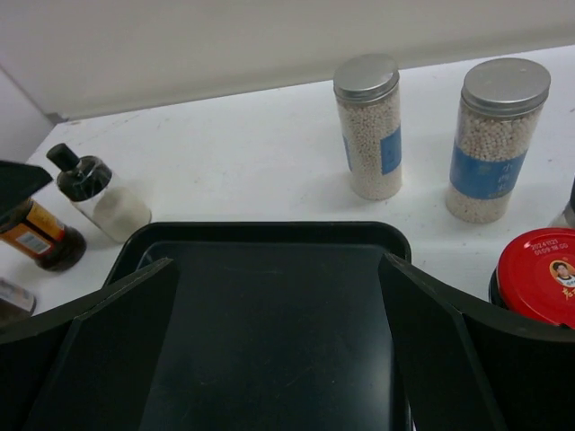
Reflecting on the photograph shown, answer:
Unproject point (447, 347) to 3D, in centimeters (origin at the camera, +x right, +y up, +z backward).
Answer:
(3.8, -3.1, -8.4)

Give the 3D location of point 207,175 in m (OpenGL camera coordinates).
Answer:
(-0.120, 0.063, -0.520)

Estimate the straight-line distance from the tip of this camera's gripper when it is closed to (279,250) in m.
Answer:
0.255

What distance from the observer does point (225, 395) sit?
321 mm

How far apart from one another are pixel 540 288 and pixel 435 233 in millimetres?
187

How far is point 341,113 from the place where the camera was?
1.097ft

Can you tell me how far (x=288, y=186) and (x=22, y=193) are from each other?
0.967 ft

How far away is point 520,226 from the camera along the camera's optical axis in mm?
346

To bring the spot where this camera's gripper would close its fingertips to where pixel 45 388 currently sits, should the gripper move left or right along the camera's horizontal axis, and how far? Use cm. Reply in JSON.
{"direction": "left", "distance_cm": 4.3}

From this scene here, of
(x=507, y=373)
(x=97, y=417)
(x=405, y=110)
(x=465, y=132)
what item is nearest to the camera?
(x=507, y=373)

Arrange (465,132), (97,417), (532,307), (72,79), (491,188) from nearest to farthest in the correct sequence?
1. (97,417)
2. (532,307)
3. (465,132)
4. (491,188)
5. (72,79)

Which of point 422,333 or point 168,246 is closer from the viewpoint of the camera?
point 422,333

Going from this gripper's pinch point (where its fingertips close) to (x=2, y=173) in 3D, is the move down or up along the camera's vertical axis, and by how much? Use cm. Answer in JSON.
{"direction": "up", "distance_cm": 4.7}

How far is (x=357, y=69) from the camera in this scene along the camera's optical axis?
318 mm

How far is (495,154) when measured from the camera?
28.7cm

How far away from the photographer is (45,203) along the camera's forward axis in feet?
1.928

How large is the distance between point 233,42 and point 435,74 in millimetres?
333

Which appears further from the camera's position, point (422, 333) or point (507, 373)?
point (422, 333)

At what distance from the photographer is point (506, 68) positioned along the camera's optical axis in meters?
0.270

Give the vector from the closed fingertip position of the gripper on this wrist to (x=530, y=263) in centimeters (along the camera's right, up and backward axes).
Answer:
(13.6, -0.5, -4.1)

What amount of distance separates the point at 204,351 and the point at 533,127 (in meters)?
0.352

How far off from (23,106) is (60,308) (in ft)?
2.929

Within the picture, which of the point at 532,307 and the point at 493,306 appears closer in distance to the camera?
the point at 493,306

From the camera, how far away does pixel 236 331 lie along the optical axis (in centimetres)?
35.7

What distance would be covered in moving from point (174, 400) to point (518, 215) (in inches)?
15.05

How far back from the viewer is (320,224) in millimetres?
383

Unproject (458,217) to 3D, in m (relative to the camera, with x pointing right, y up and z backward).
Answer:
(0.178, 0.001, -0.369)
